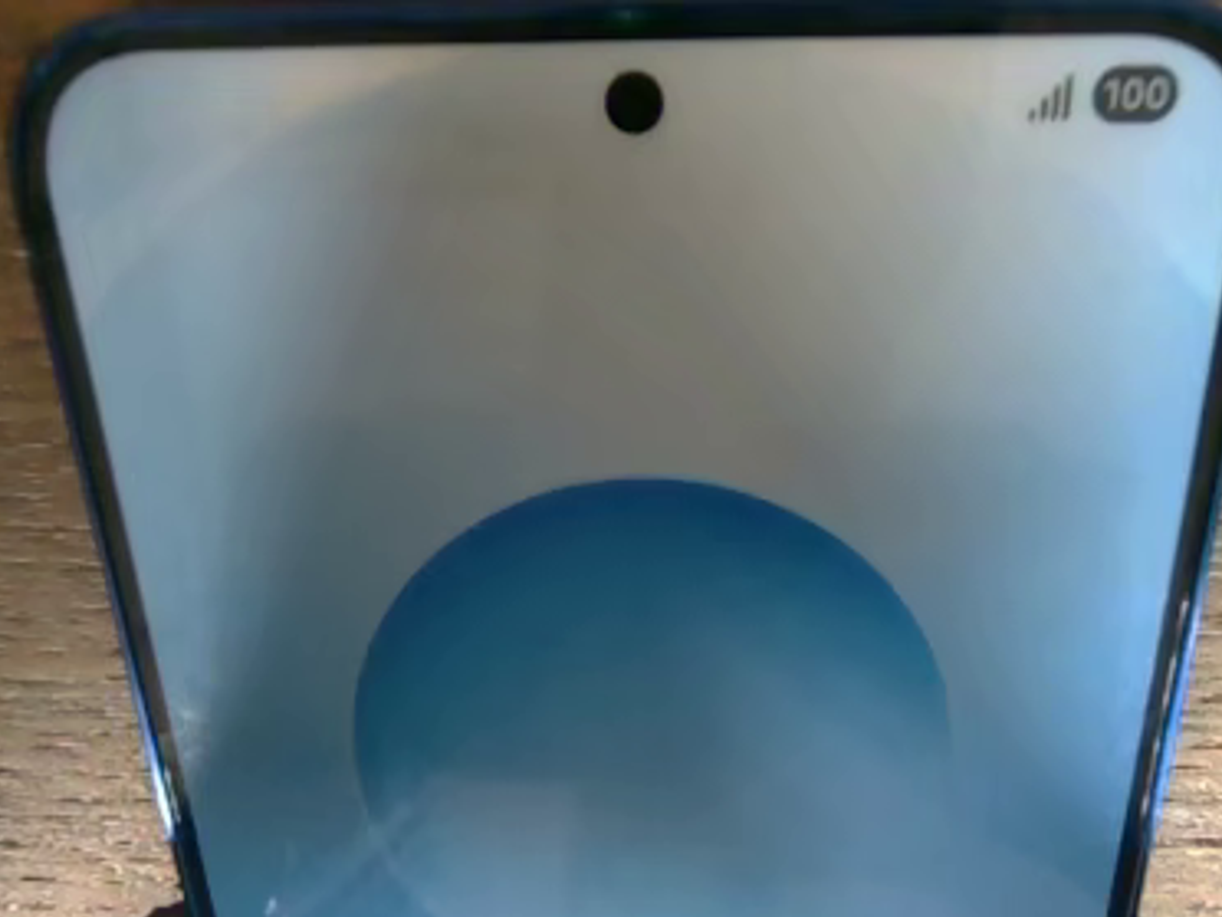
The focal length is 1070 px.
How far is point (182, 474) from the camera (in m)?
0.068
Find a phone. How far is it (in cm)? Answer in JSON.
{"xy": [652, 343], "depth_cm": 6.4}
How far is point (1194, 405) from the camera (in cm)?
6.3
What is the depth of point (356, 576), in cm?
7.0
